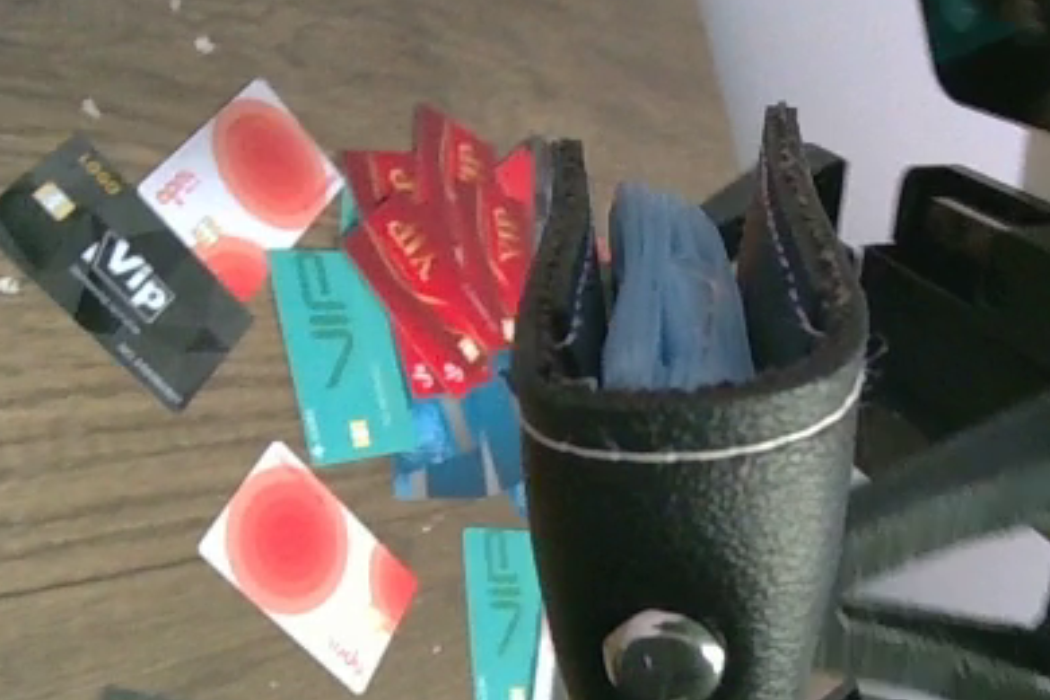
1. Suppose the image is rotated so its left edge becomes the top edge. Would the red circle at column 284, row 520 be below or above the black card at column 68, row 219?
Below
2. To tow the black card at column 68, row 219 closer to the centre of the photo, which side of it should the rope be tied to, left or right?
Right
